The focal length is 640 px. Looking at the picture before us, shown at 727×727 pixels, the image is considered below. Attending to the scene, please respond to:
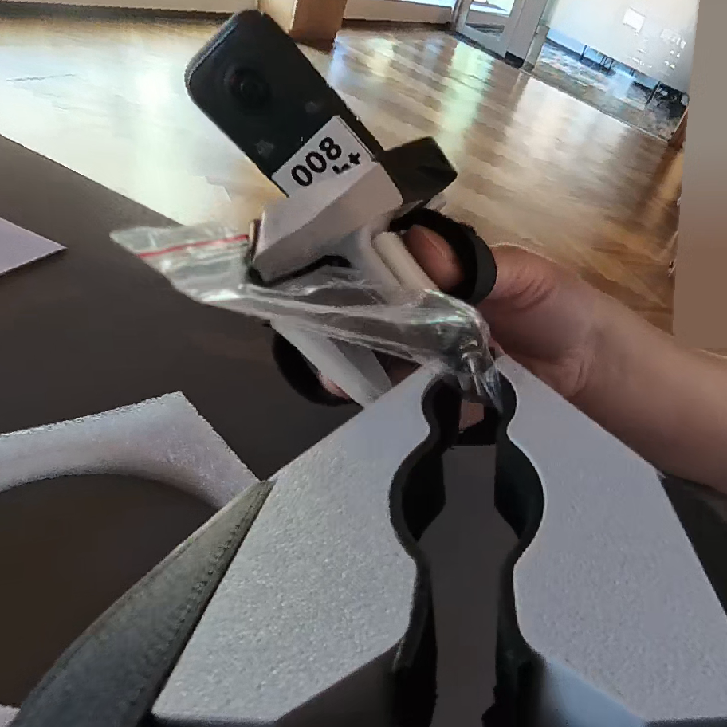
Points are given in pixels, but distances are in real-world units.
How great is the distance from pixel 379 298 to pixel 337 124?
163 mm

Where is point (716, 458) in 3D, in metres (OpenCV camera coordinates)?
(0.183, 0.050, 0.299)

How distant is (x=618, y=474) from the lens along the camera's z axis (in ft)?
0.294

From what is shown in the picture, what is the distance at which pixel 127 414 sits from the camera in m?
0.255

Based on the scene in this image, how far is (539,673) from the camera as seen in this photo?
64 mm

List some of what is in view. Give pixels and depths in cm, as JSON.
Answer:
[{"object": "tabletop", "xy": [60, 355], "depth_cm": 29.4}]

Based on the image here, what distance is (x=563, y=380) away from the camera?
27.7 cm

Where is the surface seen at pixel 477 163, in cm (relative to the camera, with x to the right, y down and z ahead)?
(91.5, -146.7, 485.7)

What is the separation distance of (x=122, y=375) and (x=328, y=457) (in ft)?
0.699

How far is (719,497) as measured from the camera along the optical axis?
0.317 metres

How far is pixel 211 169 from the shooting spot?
3248 millimetres

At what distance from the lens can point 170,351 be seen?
31.6 centimetres

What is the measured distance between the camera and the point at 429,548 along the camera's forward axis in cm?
25.3
